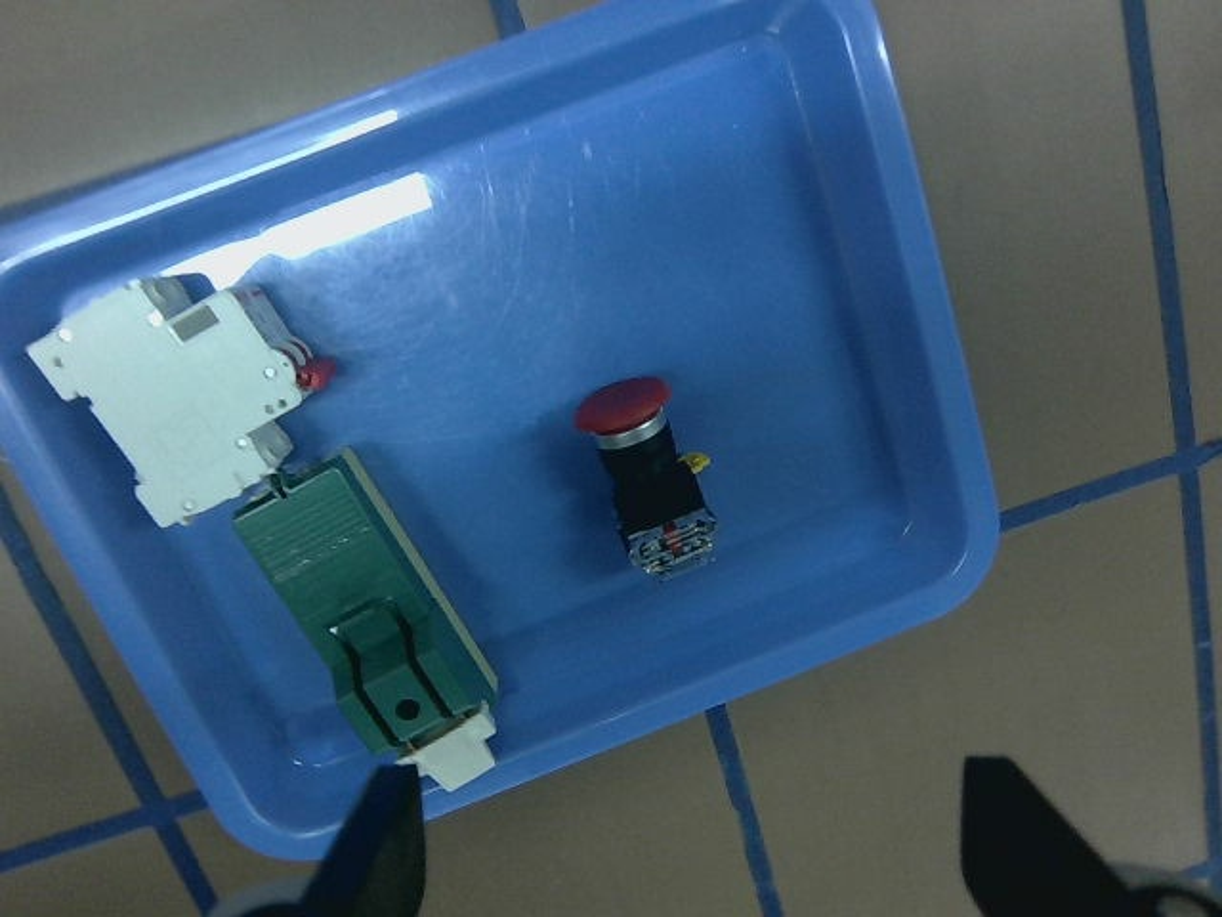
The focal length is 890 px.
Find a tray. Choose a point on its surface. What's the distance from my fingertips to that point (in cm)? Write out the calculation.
Where the fingertips would meet: pixel (684, 779), depth ≈ 16.0 cm
Tray: pixel (638, 190), depth ≈ 33.6 cm
Forward = object depth - fingertip depth = 33.6 - 16.0 = 17.6 cm
Right of the fingertips ≈ -0.4 cm
Down from the fingertips ≈ -16.1 cm
Straight-line distance = √(forward² + right² + down²) = √(17.6² + (-0.4)² + (-16.1)²) = 23.9 cm
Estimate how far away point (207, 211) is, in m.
0.301
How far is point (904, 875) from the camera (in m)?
0.444
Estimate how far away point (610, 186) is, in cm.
33.4
